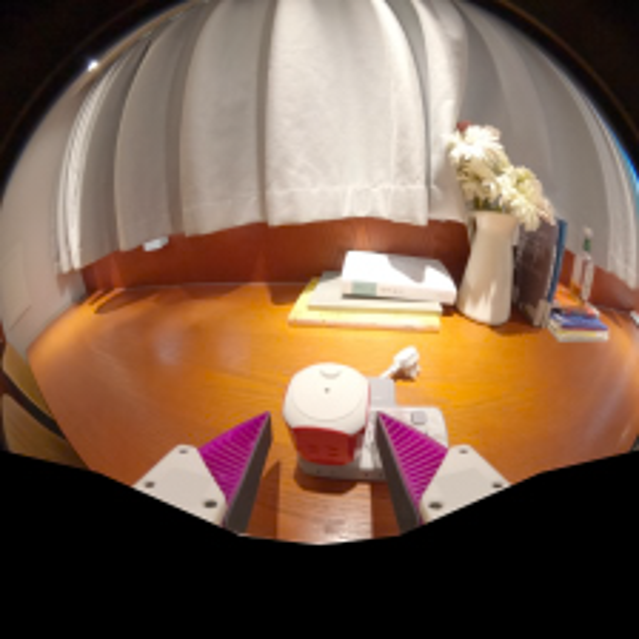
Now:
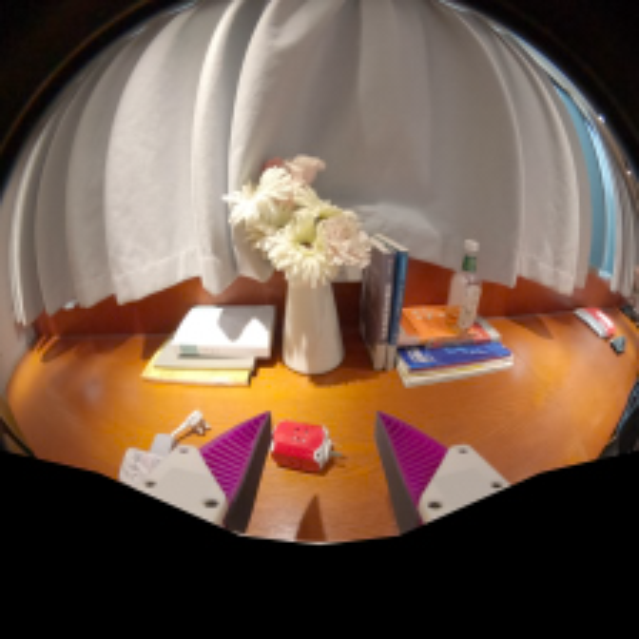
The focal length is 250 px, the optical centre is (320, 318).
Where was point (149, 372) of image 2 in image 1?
[301, 313]
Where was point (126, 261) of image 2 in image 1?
[296, 175]
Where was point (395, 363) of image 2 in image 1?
[547, 322]
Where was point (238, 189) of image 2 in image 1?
[452, 133]
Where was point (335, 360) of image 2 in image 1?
[507, 313]
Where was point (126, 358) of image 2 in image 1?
[247, 303]
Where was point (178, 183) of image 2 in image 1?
[350, 118]
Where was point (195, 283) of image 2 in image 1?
[353, 226]
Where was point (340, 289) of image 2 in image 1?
hidden
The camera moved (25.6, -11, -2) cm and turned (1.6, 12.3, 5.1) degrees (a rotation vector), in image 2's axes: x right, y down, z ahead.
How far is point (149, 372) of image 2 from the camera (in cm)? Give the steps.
Match in image 1: (301, 313)
Lens distortion: too large to triangulate
Depth by eye: about 45.9 cm
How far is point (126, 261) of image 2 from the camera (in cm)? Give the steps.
Match in image 1: (296, 175)
Lens distortion: too large to triangulate
Depth by eye: about 39.1 cm
